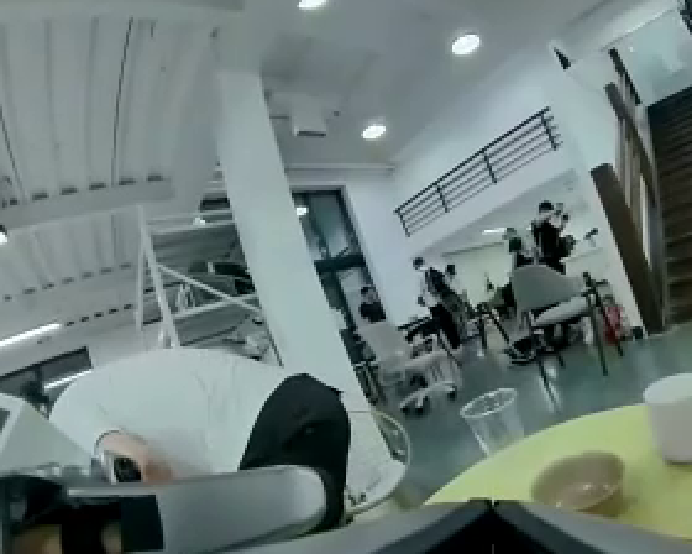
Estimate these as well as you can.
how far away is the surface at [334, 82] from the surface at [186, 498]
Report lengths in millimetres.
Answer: 7398 millimetres.
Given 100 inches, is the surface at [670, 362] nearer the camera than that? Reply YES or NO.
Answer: YES.
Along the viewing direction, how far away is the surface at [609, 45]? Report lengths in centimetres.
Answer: 460.3 centimetres.
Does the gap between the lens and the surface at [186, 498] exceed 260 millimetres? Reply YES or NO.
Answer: NO.
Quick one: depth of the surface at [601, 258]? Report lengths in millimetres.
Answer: 2276 millimetres.
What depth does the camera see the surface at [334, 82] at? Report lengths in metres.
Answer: 6.624 metres.
